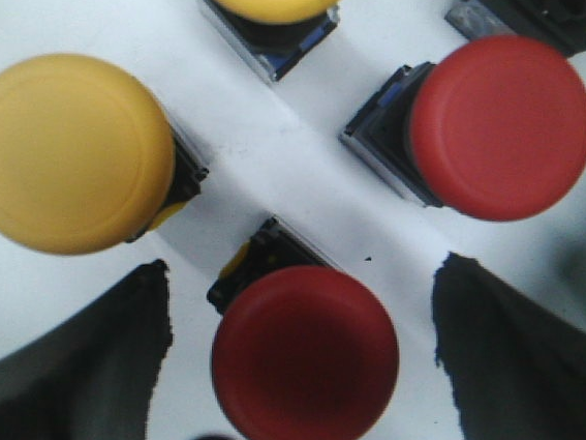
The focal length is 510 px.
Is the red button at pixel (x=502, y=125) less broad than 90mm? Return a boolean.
true

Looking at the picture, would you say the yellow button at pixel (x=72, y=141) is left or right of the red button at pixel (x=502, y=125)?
left

